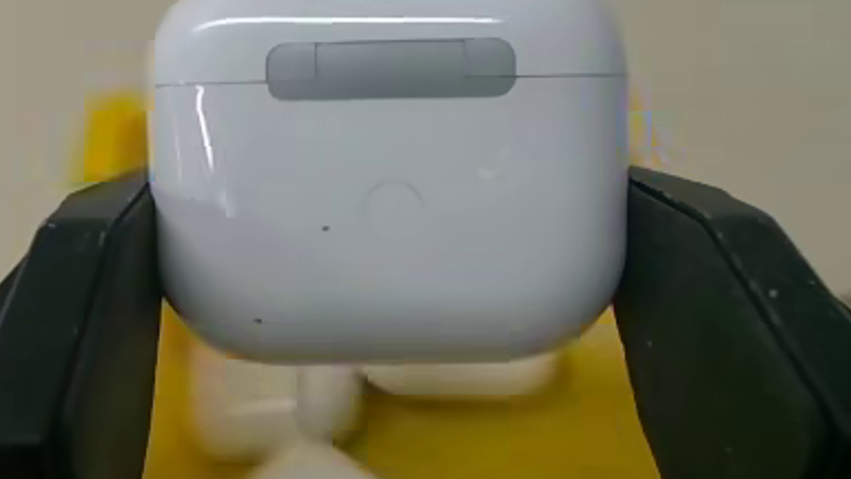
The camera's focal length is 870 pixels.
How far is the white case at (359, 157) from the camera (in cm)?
8.8
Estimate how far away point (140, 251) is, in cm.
8.6
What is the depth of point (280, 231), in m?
0.09
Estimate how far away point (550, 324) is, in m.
0.08
